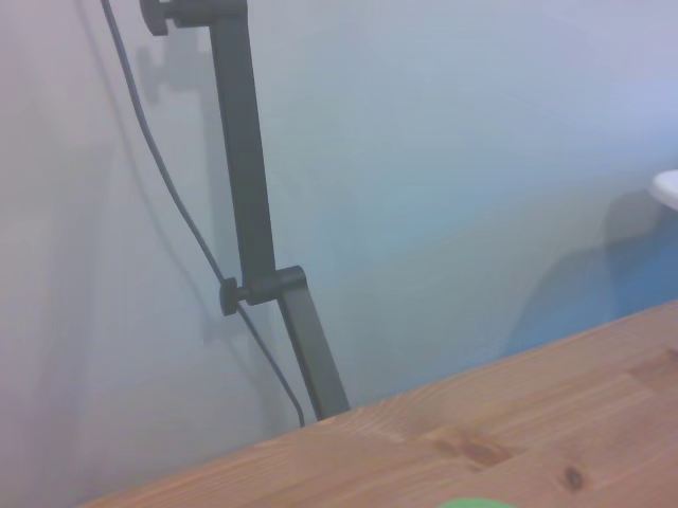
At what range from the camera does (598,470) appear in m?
0.440

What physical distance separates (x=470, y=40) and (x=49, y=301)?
0.521 metres

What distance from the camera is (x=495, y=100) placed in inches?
30.87

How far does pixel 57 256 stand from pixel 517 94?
21.71 inches

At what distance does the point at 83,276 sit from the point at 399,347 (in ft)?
1.491

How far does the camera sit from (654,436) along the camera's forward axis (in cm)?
47.2

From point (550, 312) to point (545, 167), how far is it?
0.284 meters

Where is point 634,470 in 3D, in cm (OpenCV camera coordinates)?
(19.9, 14.4, 44.2)

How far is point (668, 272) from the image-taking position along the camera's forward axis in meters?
1.176

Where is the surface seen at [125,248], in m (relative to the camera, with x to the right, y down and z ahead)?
(-0.212, -0.009, 0.656)

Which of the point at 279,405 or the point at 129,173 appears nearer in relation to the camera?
the point at 129,173

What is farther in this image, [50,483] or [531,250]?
[531,250]

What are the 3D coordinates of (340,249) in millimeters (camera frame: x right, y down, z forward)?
(4, -10, 786)

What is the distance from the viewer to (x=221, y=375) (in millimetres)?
800

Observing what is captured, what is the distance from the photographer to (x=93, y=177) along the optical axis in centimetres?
60.8

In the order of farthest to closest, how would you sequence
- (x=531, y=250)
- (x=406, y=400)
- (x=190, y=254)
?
(x=531, y=250) > (x=190, y=254) > (x=406, y=400)

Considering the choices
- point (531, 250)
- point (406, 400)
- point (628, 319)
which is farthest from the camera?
point (531, 250)

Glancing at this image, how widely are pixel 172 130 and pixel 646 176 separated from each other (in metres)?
0.739

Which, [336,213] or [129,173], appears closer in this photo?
[129,173]

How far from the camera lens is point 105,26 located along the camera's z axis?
0.550 m

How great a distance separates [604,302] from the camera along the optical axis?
1125mm

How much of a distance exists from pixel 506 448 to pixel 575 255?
25.10 inches

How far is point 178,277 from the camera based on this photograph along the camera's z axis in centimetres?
70.3
